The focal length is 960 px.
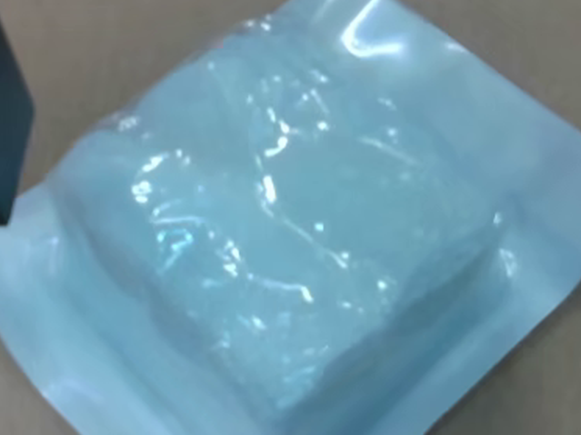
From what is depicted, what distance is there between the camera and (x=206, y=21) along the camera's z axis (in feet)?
0.58

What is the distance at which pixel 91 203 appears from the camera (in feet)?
0.41

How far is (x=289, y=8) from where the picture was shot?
168 mm

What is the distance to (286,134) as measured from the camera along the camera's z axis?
0.419ft

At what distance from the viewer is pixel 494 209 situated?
5.13 inches

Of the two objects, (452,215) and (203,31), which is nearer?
(452,215)

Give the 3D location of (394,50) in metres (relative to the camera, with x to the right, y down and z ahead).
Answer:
(0.018, -0.028, 0.162)

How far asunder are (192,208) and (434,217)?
0.103 ft

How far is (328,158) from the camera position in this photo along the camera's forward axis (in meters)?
0.13

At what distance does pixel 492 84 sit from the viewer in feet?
0.53

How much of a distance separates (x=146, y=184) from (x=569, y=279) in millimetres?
68

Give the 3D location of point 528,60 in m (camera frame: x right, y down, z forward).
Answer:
(0.044, -0.029, 0.175)

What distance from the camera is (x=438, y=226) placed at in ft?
0.41

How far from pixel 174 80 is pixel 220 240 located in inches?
0.99

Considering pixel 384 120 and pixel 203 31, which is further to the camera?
pixel 203 31

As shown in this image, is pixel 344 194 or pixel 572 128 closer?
pixel 344 194

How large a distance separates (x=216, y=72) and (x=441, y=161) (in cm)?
3.3

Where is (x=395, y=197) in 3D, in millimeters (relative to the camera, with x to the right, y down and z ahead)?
(14, -3, 126)

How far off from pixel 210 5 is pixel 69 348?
73mm

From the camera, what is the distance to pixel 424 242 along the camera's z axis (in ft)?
0.41

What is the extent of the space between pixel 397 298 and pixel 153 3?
8.5 cm
